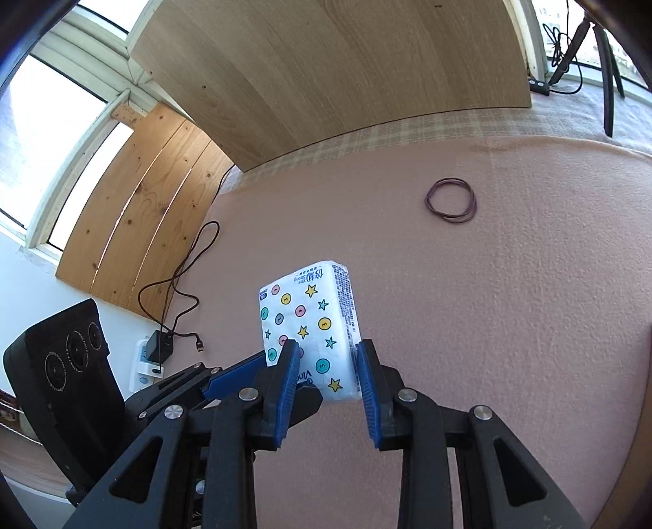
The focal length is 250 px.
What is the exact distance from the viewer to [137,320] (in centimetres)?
41.3

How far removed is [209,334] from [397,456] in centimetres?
30.0

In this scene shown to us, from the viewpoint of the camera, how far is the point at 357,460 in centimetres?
16.7

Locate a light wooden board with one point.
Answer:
(346, 60)

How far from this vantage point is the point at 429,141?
248 millimetres

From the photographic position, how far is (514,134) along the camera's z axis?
7.38 inches

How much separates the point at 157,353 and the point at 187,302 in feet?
0.381

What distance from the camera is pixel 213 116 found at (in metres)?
0.365

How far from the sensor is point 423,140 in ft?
0.839

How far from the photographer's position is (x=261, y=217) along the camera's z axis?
1.229ft

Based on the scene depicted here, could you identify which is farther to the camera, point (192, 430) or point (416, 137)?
point (416, 137)

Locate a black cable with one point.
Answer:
(175, 276)

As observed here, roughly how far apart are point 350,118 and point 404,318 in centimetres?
30.2

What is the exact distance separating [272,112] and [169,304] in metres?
0.425

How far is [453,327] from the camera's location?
17.1 cm

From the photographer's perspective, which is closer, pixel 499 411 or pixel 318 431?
pixel 499 411

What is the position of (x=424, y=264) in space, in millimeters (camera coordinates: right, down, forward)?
(83, -16, 203)

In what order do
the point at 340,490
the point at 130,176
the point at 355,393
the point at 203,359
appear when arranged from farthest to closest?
the point at 130,176 → the point at 203,359 → the point at 340,490 → the point at 355,393

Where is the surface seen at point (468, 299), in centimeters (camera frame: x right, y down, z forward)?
(10.8, 1.3, 17.2)
